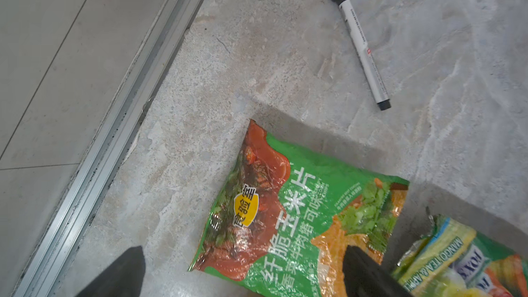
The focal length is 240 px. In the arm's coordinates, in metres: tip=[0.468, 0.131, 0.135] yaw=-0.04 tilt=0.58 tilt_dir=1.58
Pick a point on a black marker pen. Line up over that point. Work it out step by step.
Black marker pen: at (355, 34)
Where the gripper would land: (245, 204)
Offset right in the image ≈ 0.102 m
Offset up in the image ≈ 0.139 m
Image right, in the arm's axes = (cos(yaw), sin(yaw)) = (cos(-0.04), sin(-0.04)) = (0.999, -0.040)
Image up, in the arm's axes = (-sin(yaw), cos(yaw)) = (0.040, 0.999)
Move = offset right · image right + offset up · image up = 0.102 · (0.999, -0.040) + 0.139 · (0.040, 0.999) = (0.107, 0.135) m
Goal = tip + move = (0.468, 0.131) + (0.107, 0.135) = (0.575, 0.266) m
Length of the move = √(0.107² + 0.135²) = 0.172 m
Lined up to begin with (within 0.02 m)? 0.172 ≥ 0.02, so no
